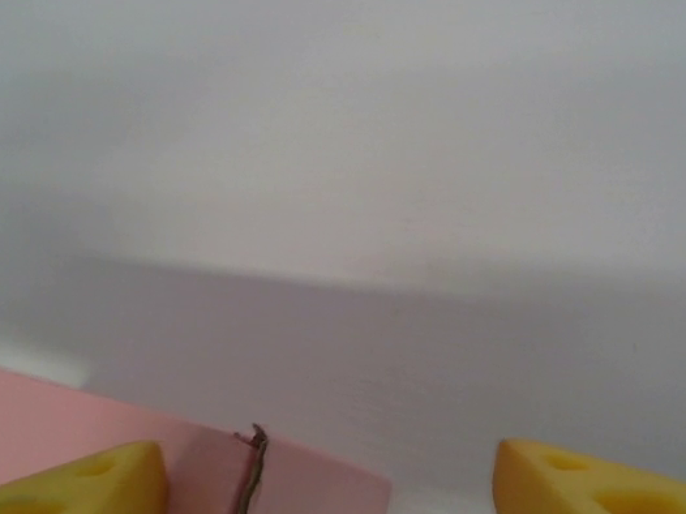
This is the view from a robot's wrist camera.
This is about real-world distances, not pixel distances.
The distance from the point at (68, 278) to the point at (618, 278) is 25.1 cm.
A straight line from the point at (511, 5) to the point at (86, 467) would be 25.7 cm long.
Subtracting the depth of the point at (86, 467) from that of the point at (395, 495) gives 8.8 cm.
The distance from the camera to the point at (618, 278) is 17.8 cm.
